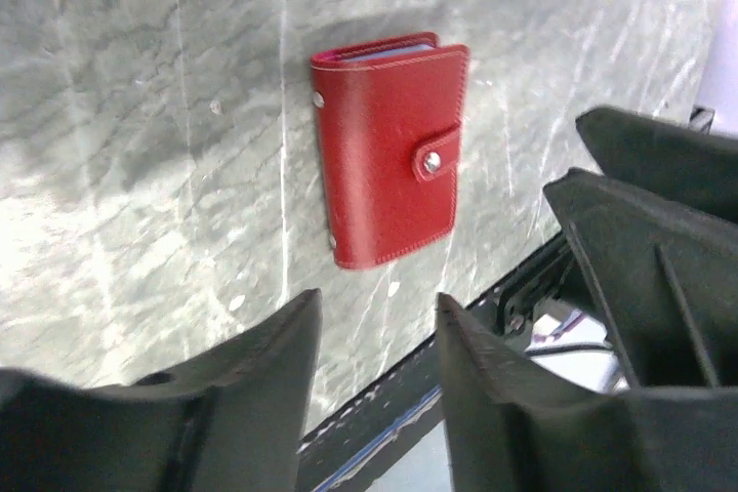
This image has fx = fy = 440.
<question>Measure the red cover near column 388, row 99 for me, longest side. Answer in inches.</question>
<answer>4.3 inches.</answer>
